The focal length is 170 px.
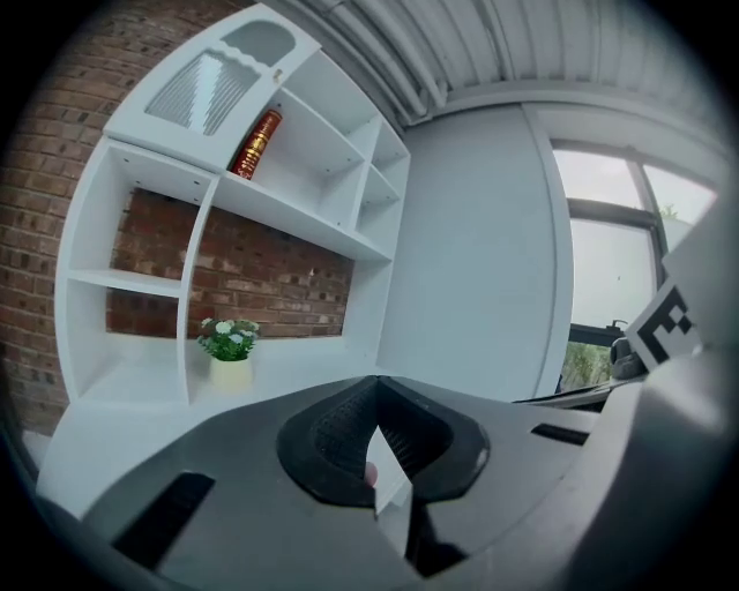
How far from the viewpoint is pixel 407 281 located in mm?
1018

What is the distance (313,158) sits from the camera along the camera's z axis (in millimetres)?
576

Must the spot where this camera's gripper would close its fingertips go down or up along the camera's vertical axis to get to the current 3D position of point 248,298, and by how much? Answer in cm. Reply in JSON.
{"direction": "up", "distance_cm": 4.1}

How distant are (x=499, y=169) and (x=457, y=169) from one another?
25.9cm

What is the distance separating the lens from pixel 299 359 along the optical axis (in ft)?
2.197

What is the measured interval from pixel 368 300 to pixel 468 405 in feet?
2.559

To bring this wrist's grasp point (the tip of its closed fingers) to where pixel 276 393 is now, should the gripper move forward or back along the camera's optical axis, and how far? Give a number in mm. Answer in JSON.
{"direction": "forward", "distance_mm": 303}

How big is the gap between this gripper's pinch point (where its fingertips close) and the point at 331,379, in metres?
0.541

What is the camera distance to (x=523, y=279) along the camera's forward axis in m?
0.672

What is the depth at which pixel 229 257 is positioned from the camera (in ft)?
1.689

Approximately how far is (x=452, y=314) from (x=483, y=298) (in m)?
0.176

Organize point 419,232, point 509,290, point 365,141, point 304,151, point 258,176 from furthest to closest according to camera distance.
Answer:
point 419,232
point 509,290
point 365,141
point 304,151
point 258,176

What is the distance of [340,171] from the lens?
0.643m

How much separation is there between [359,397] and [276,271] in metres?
0.719

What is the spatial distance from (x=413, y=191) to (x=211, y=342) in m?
1.307

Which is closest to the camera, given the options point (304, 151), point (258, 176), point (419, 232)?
point (258, 176)

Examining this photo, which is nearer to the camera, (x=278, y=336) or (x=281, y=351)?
(x=281, y=351)

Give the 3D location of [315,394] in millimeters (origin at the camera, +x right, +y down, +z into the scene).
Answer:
(-29, 51, 80)

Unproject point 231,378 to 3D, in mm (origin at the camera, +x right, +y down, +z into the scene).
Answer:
(-373, 220, 362)

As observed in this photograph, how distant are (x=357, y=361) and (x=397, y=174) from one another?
3.245 ft

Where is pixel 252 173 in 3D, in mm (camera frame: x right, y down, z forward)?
(-308, -313, 341)

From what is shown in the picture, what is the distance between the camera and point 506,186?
0.737 metres

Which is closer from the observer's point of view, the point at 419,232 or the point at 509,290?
the point at 509,290

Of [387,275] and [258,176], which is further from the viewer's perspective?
[387,275]

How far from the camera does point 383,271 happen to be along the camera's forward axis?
2.665ft

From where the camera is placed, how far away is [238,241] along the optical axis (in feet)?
1.740

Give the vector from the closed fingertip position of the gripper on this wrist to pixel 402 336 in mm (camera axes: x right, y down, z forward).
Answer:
(168, 188, 880)
